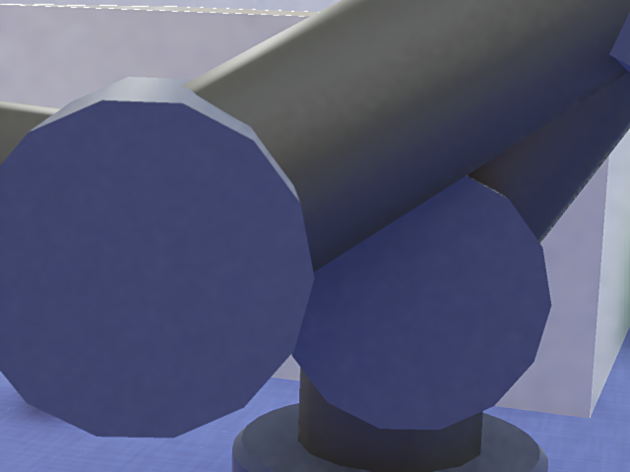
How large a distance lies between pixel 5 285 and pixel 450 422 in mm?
207

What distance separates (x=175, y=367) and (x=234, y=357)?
1.9 cm

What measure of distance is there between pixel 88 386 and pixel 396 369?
156 mm

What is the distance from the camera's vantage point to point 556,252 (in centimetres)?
74.2

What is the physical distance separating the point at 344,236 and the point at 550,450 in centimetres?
27.9

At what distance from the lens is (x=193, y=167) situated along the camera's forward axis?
401 millimetres

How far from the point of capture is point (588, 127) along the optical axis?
537mm

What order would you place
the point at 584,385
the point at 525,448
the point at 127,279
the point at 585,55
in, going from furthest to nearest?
the point at 584,385 → the point at 525,448 → the point at 585,55 → the point at 127,279

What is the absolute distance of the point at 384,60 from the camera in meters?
0.46

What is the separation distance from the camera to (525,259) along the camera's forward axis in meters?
0.52

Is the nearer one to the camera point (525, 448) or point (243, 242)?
point (243, 242)

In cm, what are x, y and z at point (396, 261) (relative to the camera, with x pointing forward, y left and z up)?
(51.9, -3.2, -1.0)

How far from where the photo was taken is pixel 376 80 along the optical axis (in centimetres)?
46.0

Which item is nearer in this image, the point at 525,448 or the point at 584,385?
the point at 525,448

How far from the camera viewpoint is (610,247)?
0.78 metres

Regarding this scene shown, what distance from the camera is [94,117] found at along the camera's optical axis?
396 millimetres

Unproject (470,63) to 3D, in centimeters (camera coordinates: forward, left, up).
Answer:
(47.4, -5.6, 6.2)

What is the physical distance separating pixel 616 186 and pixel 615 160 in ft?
0.08

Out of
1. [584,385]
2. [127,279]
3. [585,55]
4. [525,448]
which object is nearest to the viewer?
[127,279]

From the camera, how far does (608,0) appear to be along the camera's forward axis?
1.648 feet

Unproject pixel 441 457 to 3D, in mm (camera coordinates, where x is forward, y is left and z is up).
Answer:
(558, -54, -94)

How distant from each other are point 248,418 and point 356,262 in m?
0.24
